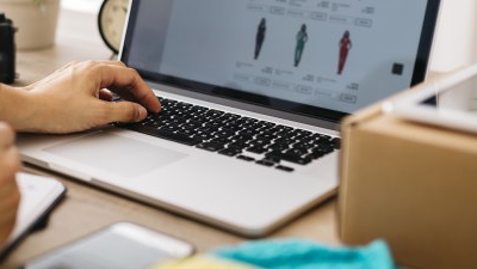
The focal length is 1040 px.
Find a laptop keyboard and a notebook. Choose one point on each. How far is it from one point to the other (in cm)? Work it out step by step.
Laptop keyboard: at (236, 134), depth ~ 99.2 cm
Notebook: at (265, 38), depth ~ 106.6 cm
Gap in the image plane ~ 10.0 cm
Depth gap = 106.6 - 99.2 = 7.4 cm
Distance = sqrt(gap in the image plane**2 + depth gap**2) = sqrt(10.0**2 + 7.4**2) = 12.4 cm
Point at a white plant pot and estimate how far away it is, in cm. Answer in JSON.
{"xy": [26, 8], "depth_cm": 136.7}
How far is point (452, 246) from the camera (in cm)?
74.3
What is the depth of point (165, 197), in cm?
85.4
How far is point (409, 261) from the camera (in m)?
0.763
